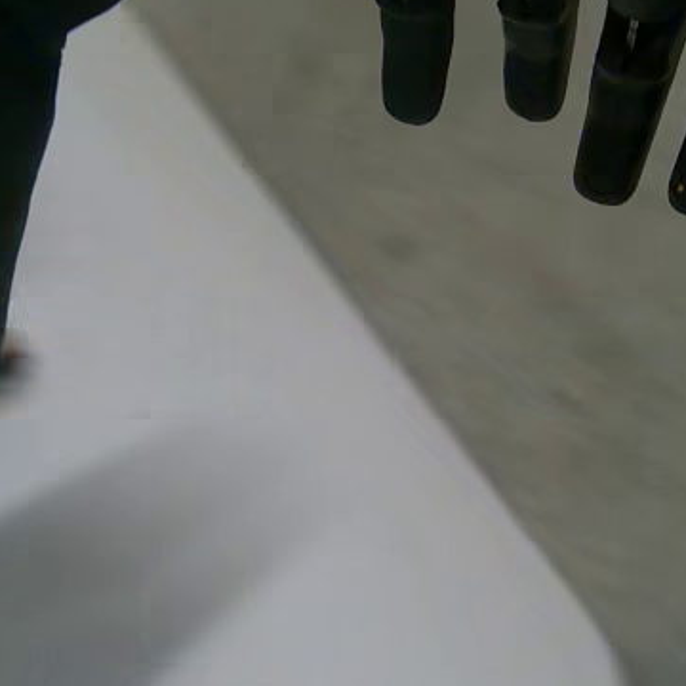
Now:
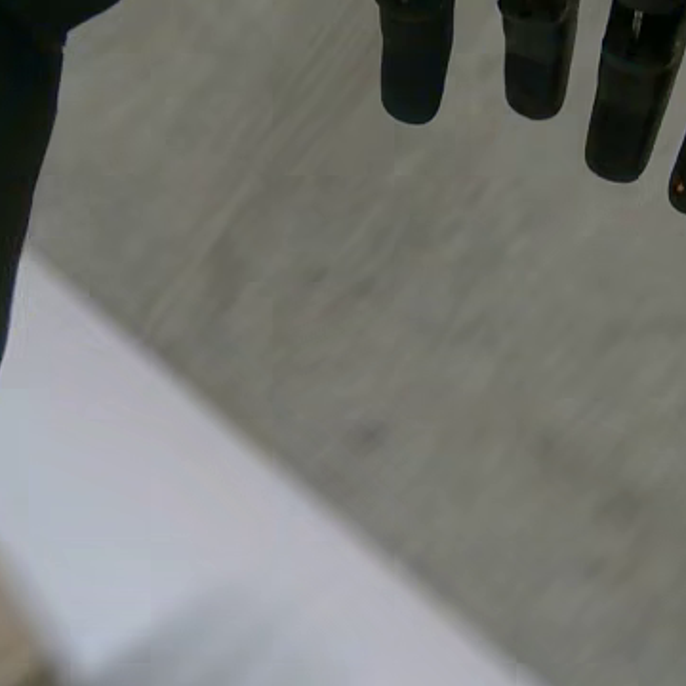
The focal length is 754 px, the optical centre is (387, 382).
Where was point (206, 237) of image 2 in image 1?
[283, 31]
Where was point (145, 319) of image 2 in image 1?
[217, 100]
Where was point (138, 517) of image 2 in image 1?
[187, 269]
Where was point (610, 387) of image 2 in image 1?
[615, 243]
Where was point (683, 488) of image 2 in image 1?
[654, 344]
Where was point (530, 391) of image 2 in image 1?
[544, 232]
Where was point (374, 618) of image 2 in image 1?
[368, 396]
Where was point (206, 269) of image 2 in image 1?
[279, 63]
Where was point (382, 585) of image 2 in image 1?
[380, 373]
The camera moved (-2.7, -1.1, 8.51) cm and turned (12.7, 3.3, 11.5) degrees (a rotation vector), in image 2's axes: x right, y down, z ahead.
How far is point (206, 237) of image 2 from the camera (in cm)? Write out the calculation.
Match in image 1: (283, 31)
Lens distortion: small
Corrected for the turn = (283, 31) rotated by (-12.7, -3.3, -11.5) degrees = (199, 244)
Parallax in x = 199 - 206 = -7 px, too small to triangulate
Depth by eye: about 62.9 cm
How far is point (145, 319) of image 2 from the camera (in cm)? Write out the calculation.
Match in image 1: (217, 100)
Lens distortion: small
Corrected for the turn = (217, 100) rotated by (-12.7, -3.3, -11.5) degrees = (146, 316)
Parallax in y = 316 - 319 = -3 px, too small to triangulate
Depth by eye: about 64.9 cm
